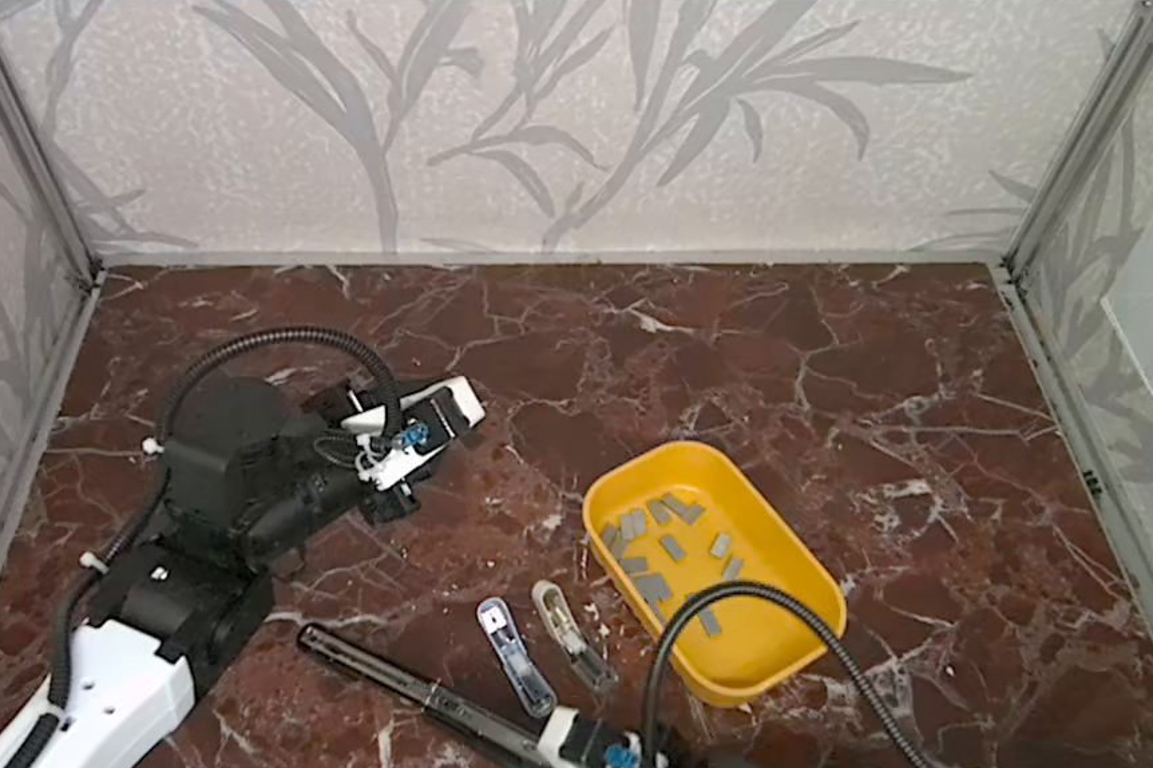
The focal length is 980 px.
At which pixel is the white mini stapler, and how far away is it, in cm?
(567, 629), 90.7 cm
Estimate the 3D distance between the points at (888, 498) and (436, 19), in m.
0.686
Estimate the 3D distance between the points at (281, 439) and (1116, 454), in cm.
98.1
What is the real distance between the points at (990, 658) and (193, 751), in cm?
72.9
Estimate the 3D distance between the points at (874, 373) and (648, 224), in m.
0.329
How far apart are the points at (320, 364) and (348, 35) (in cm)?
36.5
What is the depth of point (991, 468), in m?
1.048
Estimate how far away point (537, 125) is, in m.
1.130
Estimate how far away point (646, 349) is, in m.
1.154
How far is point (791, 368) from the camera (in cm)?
113.5
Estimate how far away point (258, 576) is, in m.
0.574
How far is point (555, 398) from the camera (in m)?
1.107
